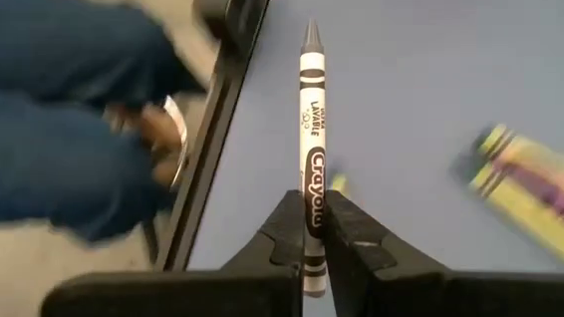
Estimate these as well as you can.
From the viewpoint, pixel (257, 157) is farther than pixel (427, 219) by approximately 30 millimeters.
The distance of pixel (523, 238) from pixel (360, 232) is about 154 millimeters.
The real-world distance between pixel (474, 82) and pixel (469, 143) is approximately 42 millimeters.
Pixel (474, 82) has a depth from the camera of 205 millimeters.
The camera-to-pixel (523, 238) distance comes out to 174 millimeters.
